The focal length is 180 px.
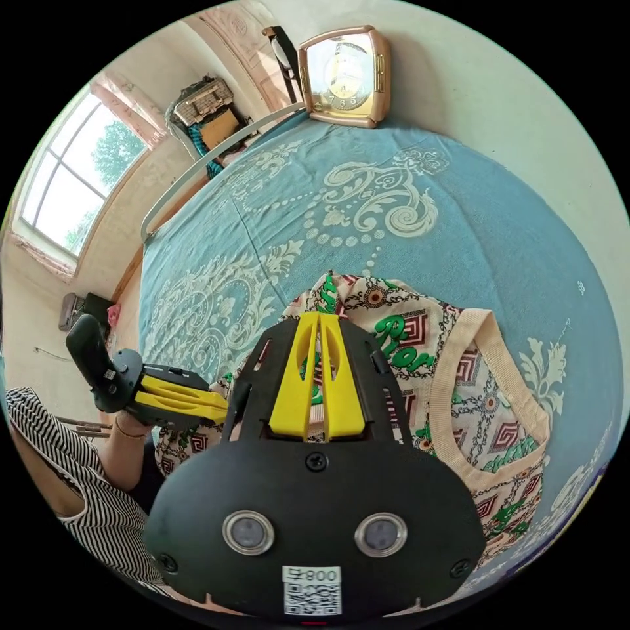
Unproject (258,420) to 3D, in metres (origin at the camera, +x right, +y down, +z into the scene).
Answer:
(-0.022, 0.036, 0.059)

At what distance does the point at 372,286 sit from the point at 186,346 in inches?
15.03

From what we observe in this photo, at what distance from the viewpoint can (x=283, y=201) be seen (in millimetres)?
372

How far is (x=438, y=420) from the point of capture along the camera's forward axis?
172 millimetres

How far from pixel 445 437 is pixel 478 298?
0.184 m

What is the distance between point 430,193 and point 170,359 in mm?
646

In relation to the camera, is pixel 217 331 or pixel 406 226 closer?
pixel 406 226

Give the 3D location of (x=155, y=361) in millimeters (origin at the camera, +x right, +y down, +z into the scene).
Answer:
(-419, 108, 357)

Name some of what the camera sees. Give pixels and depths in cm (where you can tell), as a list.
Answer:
- shirt (394,354): 21.2 cm
- gold-framed clock (344,75)
- window (72,177)
- bed cover (295,197): 36.3 cm

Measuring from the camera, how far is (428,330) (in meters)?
0.202

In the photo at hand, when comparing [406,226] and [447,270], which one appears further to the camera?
[406,226]

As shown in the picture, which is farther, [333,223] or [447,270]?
[333,223]

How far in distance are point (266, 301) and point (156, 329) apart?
14.94 inches

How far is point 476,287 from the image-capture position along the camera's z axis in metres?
0.195

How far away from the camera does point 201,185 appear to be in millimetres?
1928

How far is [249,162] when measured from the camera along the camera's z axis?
0.521 meters

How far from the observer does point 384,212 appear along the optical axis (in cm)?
27.7

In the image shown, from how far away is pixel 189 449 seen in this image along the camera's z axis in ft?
0.836
